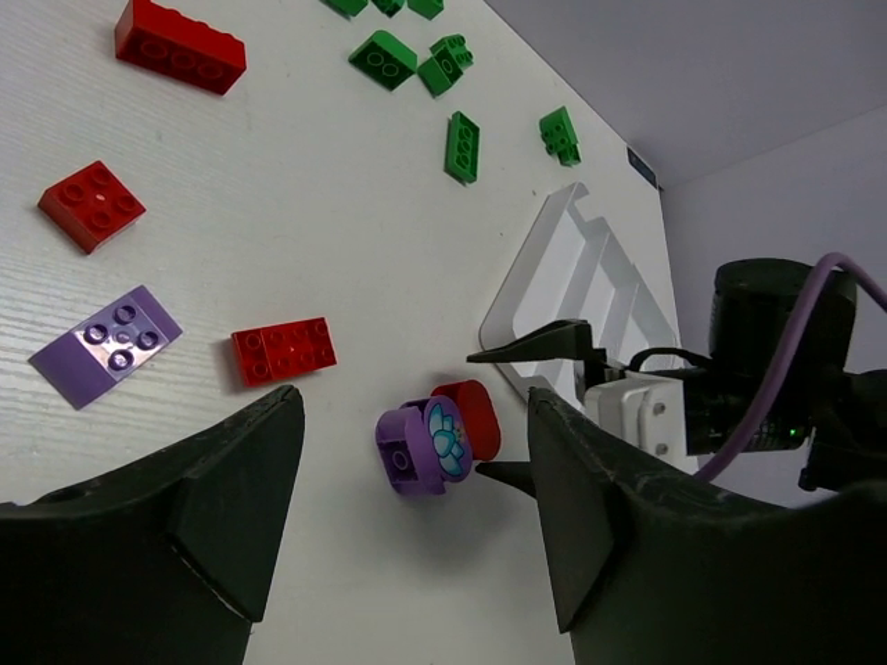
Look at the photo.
From the fingertips, the distance to the purple brick at (103, 349) comes to 18cm.
The fingertips would draw even with the green lego at (383, 56) after a forward move of 37cm.
To line up with the green lego at (383, 56), the gripper must shift left.
